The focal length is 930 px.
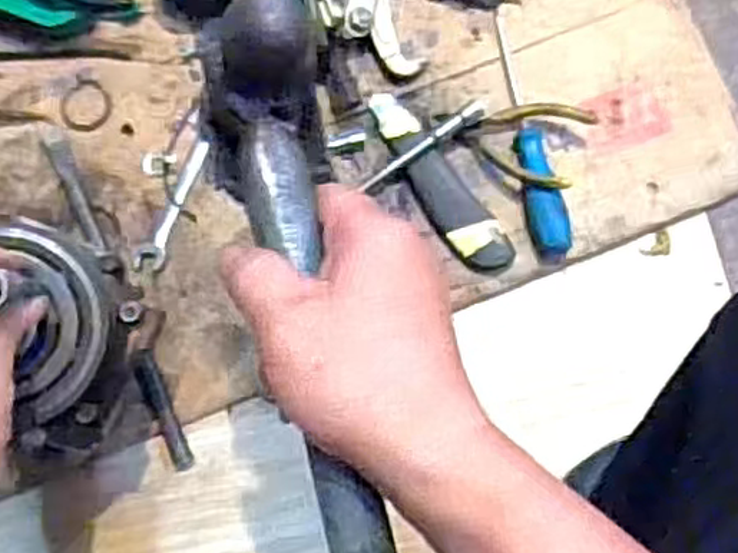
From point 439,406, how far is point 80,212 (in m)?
0.49

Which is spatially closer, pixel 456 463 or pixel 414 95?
pixel 456 463

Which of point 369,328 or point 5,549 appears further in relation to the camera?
point 5,549

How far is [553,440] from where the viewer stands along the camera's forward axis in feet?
2.08

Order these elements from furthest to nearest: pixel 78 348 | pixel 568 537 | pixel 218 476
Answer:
pixel 218 476, pixel 78 348, pixel 568 537

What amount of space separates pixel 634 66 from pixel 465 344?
257 millimetres

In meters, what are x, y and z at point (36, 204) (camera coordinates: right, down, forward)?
(-0.254, -0.056, 0.724)

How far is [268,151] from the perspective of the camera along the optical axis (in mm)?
359

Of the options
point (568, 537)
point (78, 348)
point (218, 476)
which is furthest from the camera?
point (218, 476)

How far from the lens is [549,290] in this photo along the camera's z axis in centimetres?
72.3

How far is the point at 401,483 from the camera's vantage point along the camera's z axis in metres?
0.30

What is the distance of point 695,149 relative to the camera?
0.69 metres

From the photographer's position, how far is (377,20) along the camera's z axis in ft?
2.36

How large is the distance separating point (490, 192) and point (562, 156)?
0.06 metres

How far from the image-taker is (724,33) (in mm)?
732

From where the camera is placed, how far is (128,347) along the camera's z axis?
0.57 meters

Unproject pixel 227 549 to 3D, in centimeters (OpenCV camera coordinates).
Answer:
(-10.1, 19.6, 67.6)

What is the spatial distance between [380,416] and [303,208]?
96mm

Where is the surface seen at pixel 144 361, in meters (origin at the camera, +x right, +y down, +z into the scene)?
(-0.163, 0.062, 0.683)

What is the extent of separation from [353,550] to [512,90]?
449mm

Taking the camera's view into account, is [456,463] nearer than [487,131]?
Yes

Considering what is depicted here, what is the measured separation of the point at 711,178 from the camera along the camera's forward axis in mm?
683
